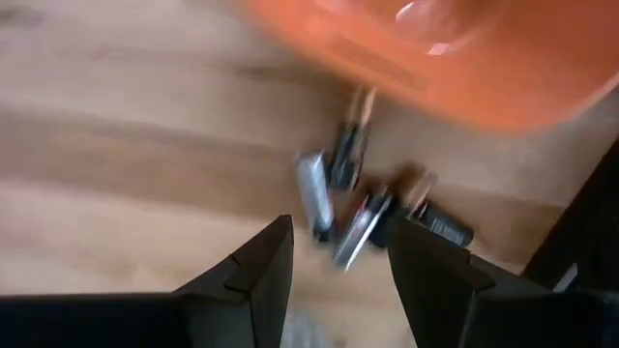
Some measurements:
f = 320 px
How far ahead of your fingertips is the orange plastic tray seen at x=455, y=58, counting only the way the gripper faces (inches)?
1.4 inches
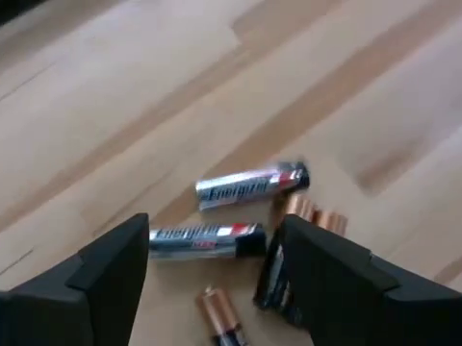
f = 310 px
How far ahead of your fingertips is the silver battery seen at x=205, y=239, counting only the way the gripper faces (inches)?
0.5 inches
